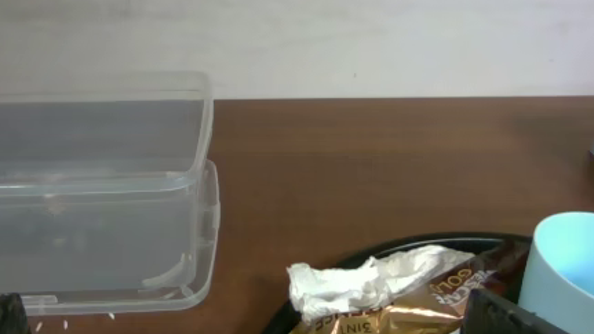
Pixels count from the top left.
Tell me the distance from the viewpoint to the point at (398, 170). Use cm. Answer in a sentence.
Looking through the camera, the point at (398, 170) is about 47.7 cm away.

Find the distance between the point at (58, 214) and the camera. Use cm. Answer in a sentence.
The depth at the point at (58, 214) is 26.7 cm.

The point at (494, 211) or the point at (338, 46): which one is farther away from the camera? Answer in a sentence.
From the camera's viewpoint, the farther of the point at (494, 211) and the point at (338, 46) is the point at (338, 46).

the depth at the point at (59, 148)? Use cm. Answer in a sentence.
The range from the camera to the point at (59, 148) is 43.1 cm.

which is nearer, the point at (411, 198) or the point at (44, 330)
Answer in a sentence.
In the depth comparison of the point at (411, 198) and the point at (44, 330), the closer one is the point at (44, 330).

Compute the norm of the vector from the point at (44, 330) to the point at (338, 46). Use cm. Answer in a sentence.
The distance of the point at (44, 330) from the point at (338, 46) is about 46.9 cm.

